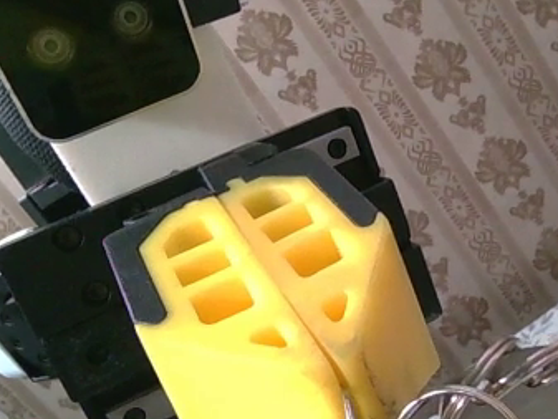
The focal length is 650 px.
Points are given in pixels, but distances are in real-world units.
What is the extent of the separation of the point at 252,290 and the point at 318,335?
0.019m

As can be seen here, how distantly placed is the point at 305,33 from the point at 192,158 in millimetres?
560

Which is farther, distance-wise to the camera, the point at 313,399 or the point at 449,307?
the point at 449,307

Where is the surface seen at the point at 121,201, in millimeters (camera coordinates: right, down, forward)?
(-37, -2, 161)

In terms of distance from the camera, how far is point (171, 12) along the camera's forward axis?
0.151 m

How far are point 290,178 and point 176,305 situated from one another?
0.041 meters

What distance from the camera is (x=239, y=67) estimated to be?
0.709 m

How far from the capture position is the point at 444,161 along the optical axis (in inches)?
29.02

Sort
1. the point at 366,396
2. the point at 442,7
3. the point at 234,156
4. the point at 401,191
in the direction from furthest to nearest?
the point at 401,191 → the point at 442,7 → the point at 234,156 → the point at 366,396

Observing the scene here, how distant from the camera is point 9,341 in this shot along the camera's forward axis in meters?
0.297

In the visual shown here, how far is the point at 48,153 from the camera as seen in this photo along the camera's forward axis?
0.237m

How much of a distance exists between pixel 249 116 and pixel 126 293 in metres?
0.071

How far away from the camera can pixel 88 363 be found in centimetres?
16.7

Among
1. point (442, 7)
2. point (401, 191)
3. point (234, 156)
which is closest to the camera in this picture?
point (234, 156)

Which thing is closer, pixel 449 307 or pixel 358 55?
pixel 358 55

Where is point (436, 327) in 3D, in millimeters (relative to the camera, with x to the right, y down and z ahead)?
(195, 146, 784)

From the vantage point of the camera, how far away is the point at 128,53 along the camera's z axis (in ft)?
0.497

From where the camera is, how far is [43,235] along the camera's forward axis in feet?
0.517

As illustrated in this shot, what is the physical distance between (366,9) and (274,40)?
0.349ft

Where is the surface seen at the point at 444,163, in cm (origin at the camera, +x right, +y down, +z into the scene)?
(19.3, -5.4, 73.8)

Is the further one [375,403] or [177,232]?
[177,232]

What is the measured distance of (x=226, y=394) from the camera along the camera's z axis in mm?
108

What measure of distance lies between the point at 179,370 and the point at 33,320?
0.064 meters
